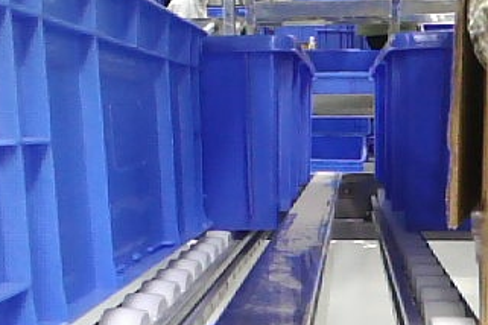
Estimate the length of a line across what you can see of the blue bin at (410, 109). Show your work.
Actual size ≈ 17.0 cm
Opposite edges: (407, 225), (413, 32)
Size in pixels = √((413 − 407)² + (225 − 32)²) = 193 px
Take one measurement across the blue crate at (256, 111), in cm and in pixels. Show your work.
Actual size ≈ 16.8 cm
Opposite edges: (256, 37), (256, 228)
Size in pixels = 228 − 37 = 191 px
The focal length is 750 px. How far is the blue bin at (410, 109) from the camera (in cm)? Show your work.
Distance = focal length × actual size / size in pixels = 750 × 17.0 / 193 = 66.1 cm
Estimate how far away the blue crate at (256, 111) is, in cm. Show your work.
Distance = focal length × actual size / size in pixels = 750 × 16.8 / 191 = 66.0 cm
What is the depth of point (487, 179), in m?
0.342
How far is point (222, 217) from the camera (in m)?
0.675
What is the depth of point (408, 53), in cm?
64.4
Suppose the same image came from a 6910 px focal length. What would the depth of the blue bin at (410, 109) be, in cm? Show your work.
Distance = focal length × actual size / size in pixels = 6910 × 17.0 / 193 = 608.7 cm
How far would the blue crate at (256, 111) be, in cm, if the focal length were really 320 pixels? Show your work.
Distance = focal length × actual size / size in pixels = 320 × 16.8 / 191 = 28.1 cm
